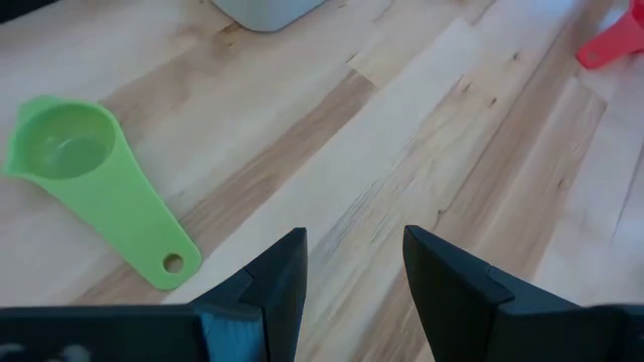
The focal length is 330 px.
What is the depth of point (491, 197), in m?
0.300
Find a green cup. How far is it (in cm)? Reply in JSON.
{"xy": [70, 154], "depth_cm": 20.8}
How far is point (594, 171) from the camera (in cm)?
34.9
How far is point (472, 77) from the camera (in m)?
0.365
